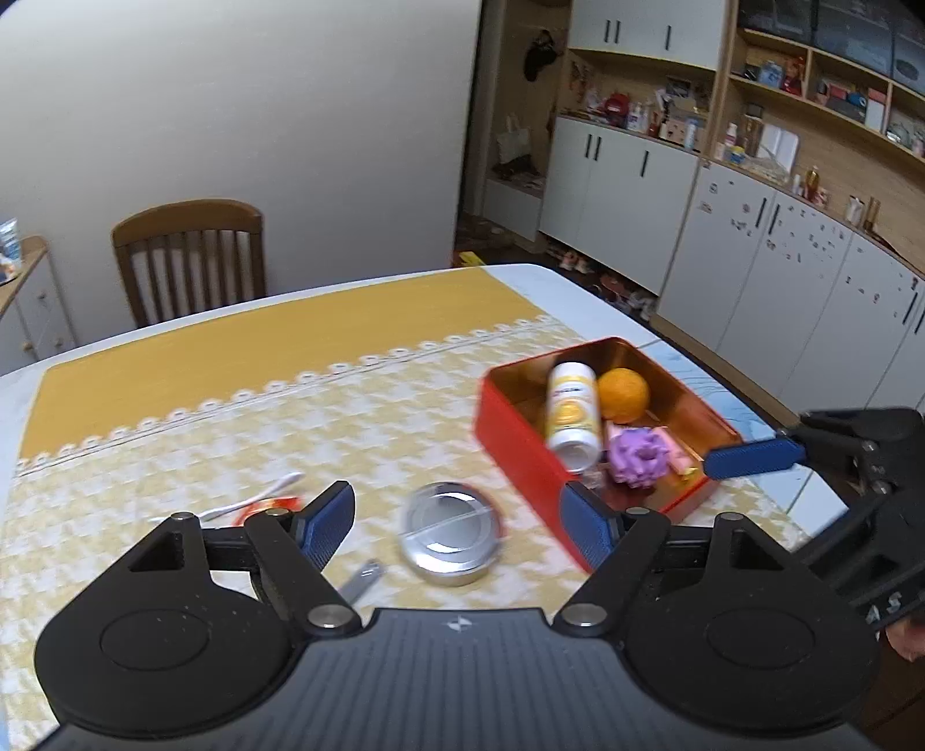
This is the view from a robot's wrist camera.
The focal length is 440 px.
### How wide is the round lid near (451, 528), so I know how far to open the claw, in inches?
Approximately 2.6 in.

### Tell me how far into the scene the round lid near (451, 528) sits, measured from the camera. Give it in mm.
Approximately 282 mm.

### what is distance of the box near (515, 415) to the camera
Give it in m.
Approximately 0.321 m.

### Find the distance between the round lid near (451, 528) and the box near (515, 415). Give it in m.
Approximately 0.096 m.

